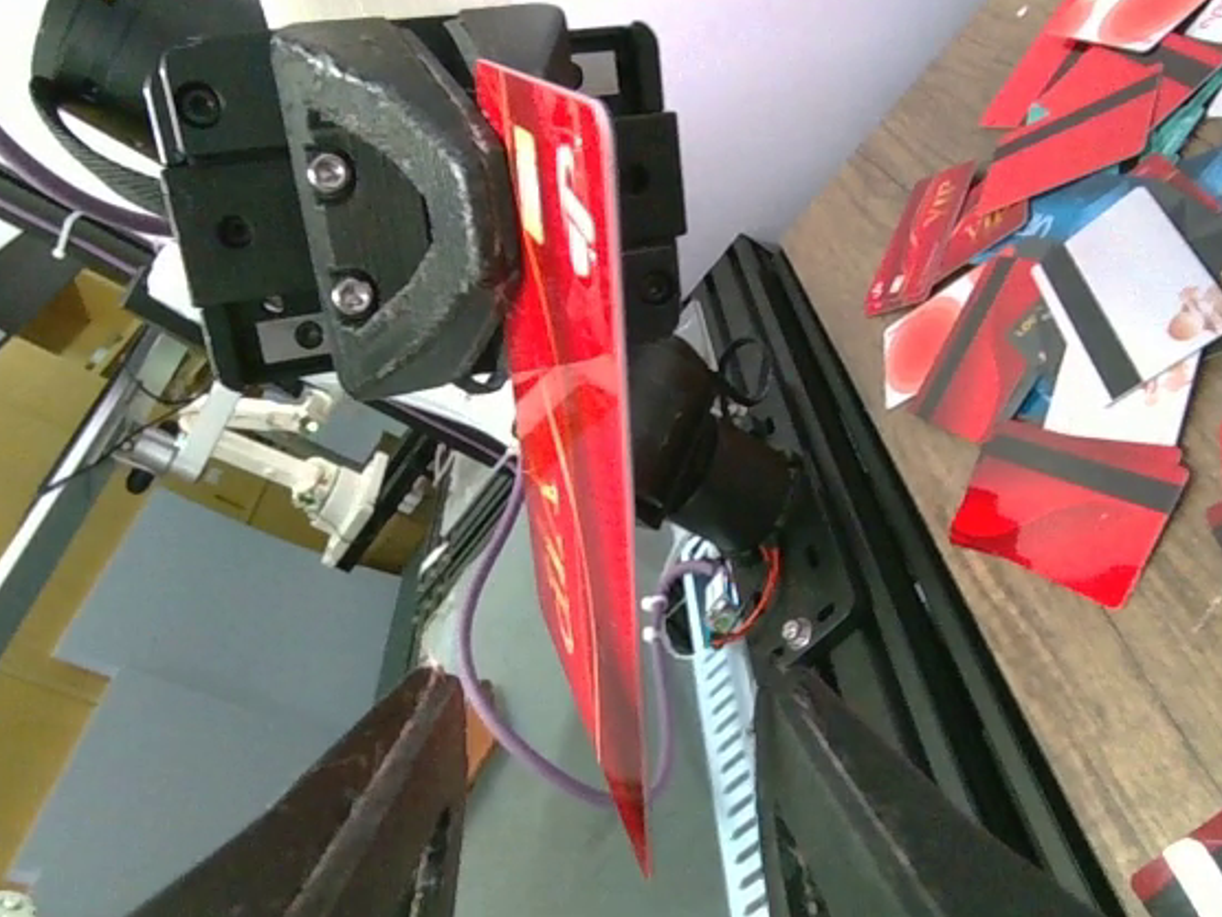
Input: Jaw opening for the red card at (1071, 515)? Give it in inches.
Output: Close to 2.1 in.
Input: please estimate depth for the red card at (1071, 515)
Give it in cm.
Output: About 31.9 cm from the camera.
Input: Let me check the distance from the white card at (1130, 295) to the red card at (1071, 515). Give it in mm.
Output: The distance is about 91 mm.
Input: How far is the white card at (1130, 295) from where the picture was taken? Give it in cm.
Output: Looks like 33.3 cm.
